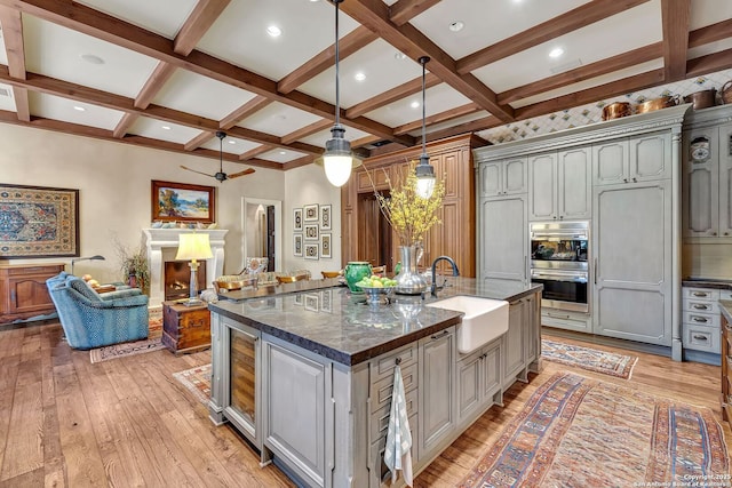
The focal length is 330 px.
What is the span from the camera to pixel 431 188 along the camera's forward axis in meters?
3.14

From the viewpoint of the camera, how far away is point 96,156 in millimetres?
5719

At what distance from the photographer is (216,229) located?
705 centimetres

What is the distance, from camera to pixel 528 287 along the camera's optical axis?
3.02 m

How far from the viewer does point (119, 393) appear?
9.11 feet

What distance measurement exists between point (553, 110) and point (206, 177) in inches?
250

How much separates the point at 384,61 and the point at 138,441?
3.77m

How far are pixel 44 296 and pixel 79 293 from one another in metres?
1.80

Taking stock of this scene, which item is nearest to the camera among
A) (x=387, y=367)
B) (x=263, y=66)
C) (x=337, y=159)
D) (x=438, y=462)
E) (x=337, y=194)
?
(x=387, y=367)

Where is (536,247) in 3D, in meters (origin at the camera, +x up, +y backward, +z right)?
(-0.04, -4.34, 2.23)

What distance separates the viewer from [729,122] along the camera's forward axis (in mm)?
3340

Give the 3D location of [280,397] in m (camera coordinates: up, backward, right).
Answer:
(-0.79, -1.71, -0.44)

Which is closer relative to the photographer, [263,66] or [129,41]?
[129,41]

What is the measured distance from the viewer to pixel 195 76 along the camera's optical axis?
12.4ft

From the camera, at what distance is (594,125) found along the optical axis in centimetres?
380

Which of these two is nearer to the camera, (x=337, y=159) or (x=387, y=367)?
(x=387, y=367)

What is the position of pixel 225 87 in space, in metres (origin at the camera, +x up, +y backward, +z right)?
(1.90, -4.04, -1.70)

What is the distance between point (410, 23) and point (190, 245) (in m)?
3.22

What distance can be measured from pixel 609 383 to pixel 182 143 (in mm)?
7397

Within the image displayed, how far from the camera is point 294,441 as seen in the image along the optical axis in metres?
1.64

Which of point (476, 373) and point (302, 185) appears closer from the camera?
point (476, 373)

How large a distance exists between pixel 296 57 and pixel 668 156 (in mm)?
3945

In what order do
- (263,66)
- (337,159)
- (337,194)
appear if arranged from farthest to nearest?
(337,194) > (263,66) > (337,159)
